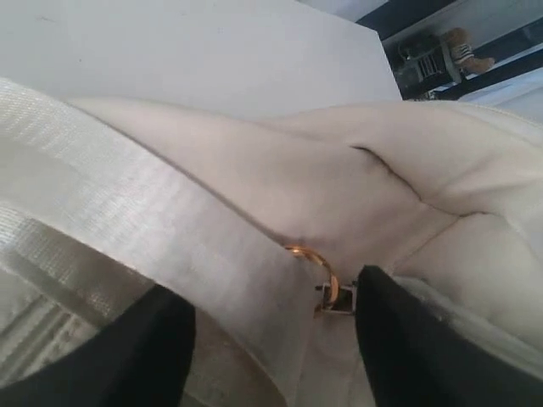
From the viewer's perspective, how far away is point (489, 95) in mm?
2052

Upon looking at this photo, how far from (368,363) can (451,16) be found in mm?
2595

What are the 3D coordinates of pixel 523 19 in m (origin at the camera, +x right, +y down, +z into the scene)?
(1.420, -0.928, 2.363)

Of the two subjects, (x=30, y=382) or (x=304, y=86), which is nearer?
(x=30, y=382)

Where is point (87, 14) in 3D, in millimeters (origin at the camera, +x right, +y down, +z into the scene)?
(-99, -92, 230)

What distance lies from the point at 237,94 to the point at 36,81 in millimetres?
149

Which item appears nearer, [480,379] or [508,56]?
[480,379]

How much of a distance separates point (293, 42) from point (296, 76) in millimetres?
47

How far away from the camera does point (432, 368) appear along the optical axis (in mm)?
70

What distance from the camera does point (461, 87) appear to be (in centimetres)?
234.5

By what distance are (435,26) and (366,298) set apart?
8.471 ft

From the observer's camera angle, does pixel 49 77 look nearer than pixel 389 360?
No

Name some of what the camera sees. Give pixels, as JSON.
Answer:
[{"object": "copper-coloured ring", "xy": [314, 259]}, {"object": "webbing strap", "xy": [128, 220]}]

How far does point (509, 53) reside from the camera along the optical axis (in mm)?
2413

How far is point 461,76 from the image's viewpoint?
2.337m

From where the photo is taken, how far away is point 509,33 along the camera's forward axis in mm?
2442

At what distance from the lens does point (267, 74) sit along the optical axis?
1.181ft

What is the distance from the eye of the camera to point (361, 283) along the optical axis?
111 millimetres
